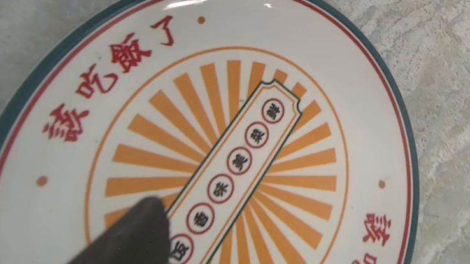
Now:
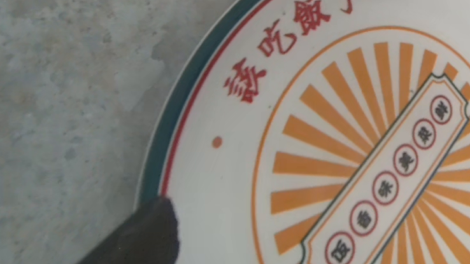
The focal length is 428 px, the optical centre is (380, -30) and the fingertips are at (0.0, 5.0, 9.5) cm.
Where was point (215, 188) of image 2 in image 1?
[44, 222]
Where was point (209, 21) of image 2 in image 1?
[22, 79]
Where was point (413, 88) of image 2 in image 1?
[243, 97]
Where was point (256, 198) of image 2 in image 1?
[89, 222]
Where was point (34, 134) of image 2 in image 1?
out of view
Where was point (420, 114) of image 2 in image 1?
[251, 119]
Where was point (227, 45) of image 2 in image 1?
[40, 96]
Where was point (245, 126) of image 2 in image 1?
[71, 163]
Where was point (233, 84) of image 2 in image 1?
[53, 128]
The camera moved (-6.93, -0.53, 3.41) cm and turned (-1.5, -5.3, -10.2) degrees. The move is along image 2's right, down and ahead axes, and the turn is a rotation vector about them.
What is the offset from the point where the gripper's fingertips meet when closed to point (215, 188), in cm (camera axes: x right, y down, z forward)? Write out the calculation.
Match in image 1: (44, 222)
Lens distortion: small
Corrected for the turn = (44, 222) rotated by (1.5, 5.3, 10.2) degrees = (73, 136)
Disparity in x = 73 - 215 = -142 px
Pixels from centre = 73 - 380 = -307 px
Depth = (focal length × move right - pixels from centre × move ahead) / disparity = (428 × (-6.93) - (-307) × 3.41) / (-142) = (-2966.04 - (-1046.87)) / (-142) = -1919.17 / (-142) = 13.5 cm
Right of the camera ≈ -5.2 cm
Down from the camera ≈ 6.4 cm
From the fingertips = (right, down, depth) - fingertips = (-5.2, 6.4, 13.5) - (0.0, 5.0, 9.5) = (-5.2, 1.4, 4.0) cm
Is that point where the fingertips would close? no
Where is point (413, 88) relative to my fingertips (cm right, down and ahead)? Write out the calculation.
Match in image 1: (243, 97)
Lens distortion: small
Corrected for the turn = (243, 97) rotated by (1.5, 5.3, 10.2) degrees = (268, 60)
Disparity in x = 268 - 413 = -145 px
Pixels from centre = 268 - 380 = -112 px
Depth = (focal length × move right - pixels from centre × move ahead) / disparity = (428 × (-6.93) - (-112) × 3.41) / (-145) = (-2966.04 - (-381.92)) / (-145) = -2584.12 / (-145) = 17.8 cm
Right of the camera ≈ 1.4 cm
Down from the camera ≈ 4.6 cm
From the fingertips = (right, down, depth) - fingertips = (1.4, 4.6, 17.8) - (0.0, 5.0, 9.5) = (1.4, -0.4, 8.3) cm
Is that point where the fingertips would close? no
